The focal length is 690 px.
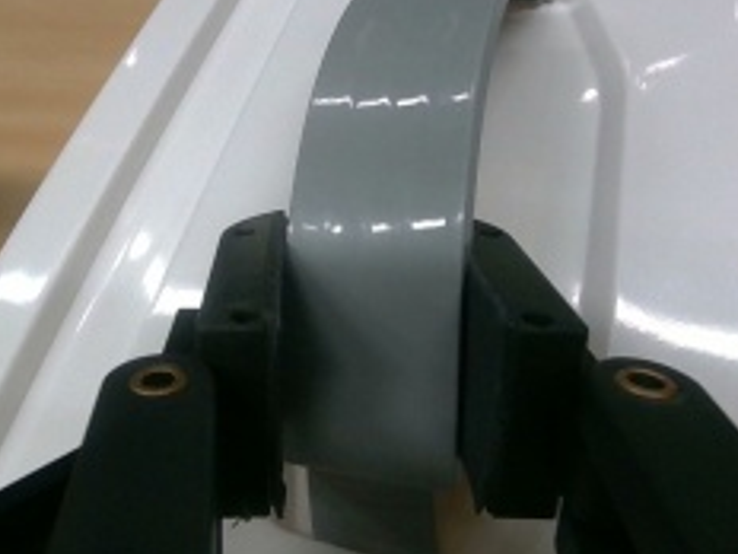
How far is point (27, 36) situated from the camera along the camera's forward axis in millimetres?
387

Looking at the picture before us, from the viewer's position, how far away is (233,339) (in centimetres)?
7.2

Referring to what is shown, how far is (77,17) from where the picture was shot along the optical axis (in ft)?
1.298

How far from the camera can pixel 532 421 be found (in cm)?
7.8

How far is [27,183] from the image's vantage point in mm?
311

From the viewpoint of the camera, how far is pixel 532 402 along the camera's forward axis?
7.7cm

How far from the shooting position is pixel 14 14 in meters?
0.405

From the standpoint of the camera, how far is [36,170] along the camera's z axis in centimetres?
31.6
